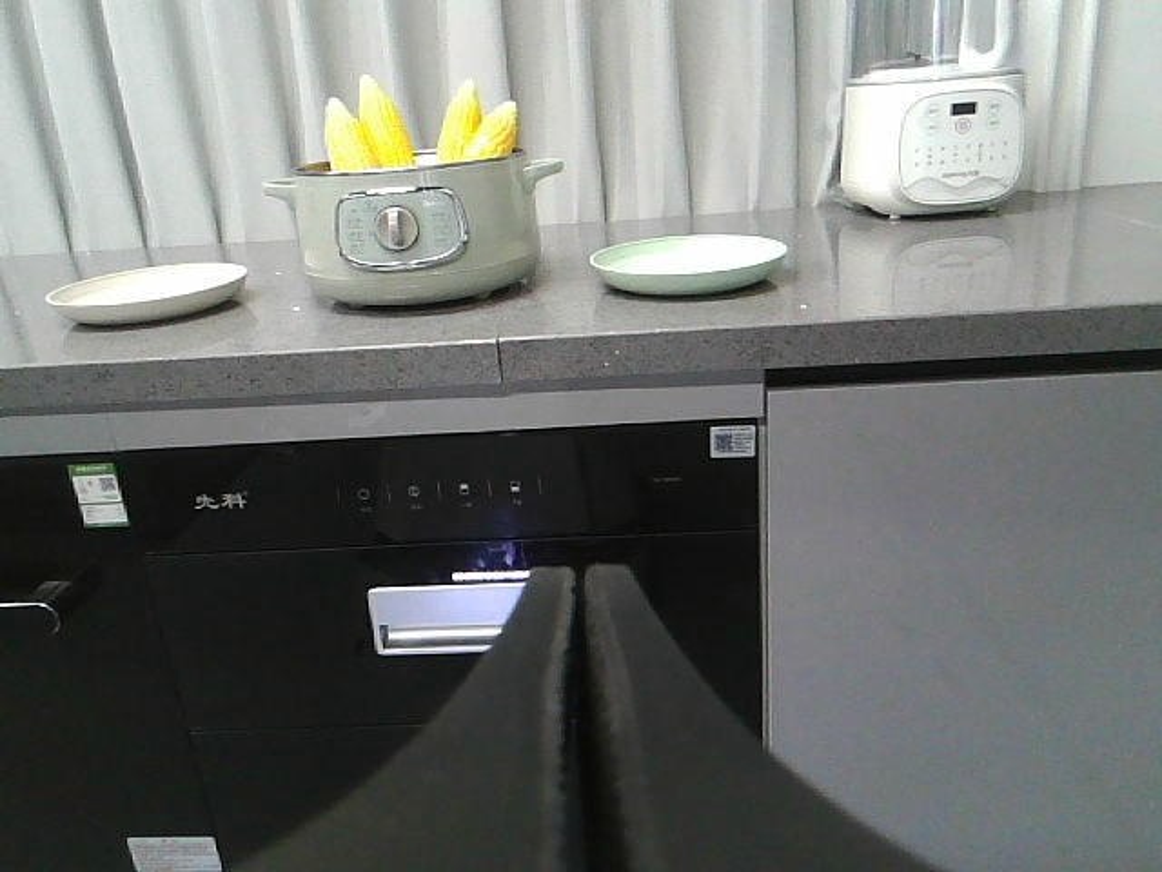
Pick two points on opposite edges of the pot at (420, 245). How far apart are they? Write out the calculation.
Actual size ≈ 12.4 cm
Opposite edges: (412, 167), (426, 303)
Apparent size = sqrt((426 - 412)^2 + (303 - 167)^2) = 137 px
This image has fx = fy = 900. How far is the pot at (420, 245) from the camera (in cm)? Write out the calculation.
Depth = focal length * actual size / apparent size = 900 * 12.4 / 137 = 81.5 cm
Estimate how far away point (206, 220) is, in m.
1.401
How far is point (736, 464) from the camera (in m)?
0.803
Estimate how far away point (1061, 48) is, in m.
1.225
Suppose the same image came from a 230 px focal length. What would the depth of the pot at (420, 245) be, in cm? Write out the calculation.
Depth = focal length * actual size / apparent size = 230 * 12.4 / 137 = 20.8 cm
